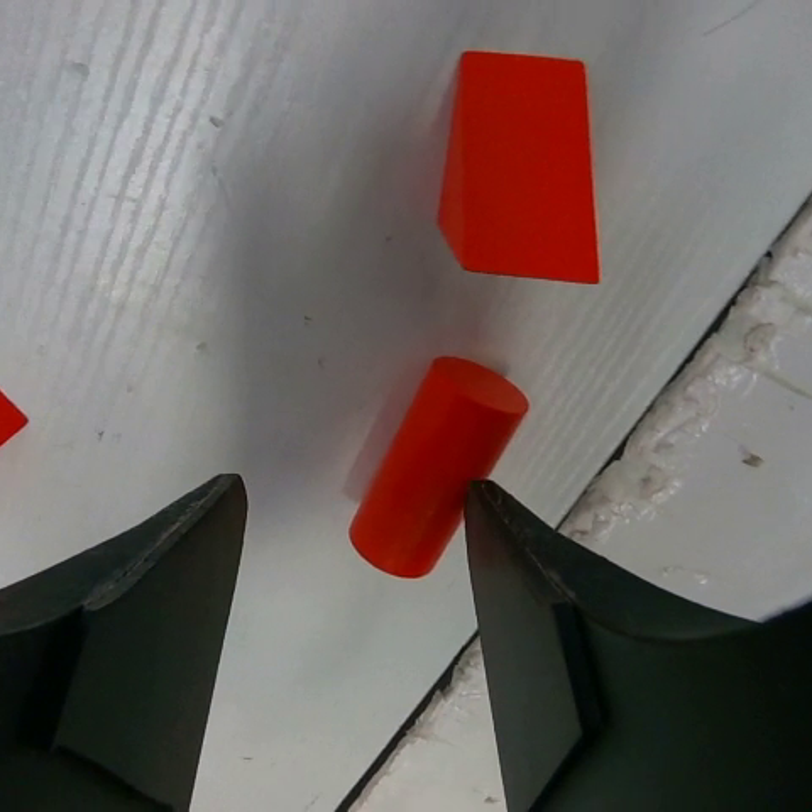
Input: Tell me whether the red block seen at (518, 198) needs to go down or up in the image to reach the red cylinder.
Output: down
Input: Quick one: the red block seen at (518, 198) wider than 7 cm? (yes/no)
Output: no
